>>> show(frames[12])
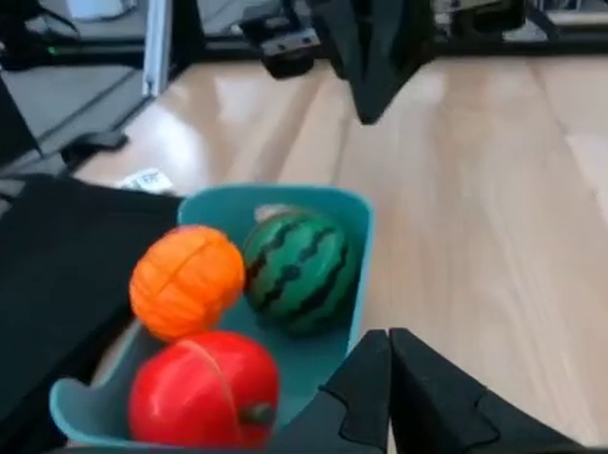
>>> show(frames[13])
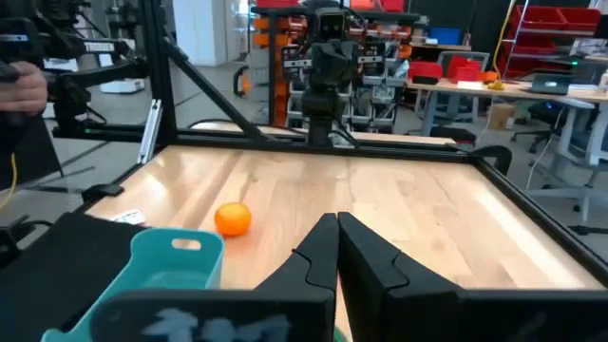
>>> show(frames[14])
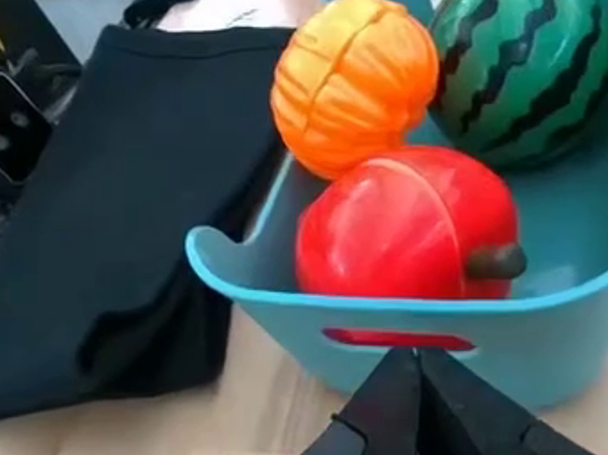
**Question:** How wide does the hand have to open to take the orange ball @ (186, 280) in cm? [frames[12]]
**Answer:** Around 5 cm, I'd say.

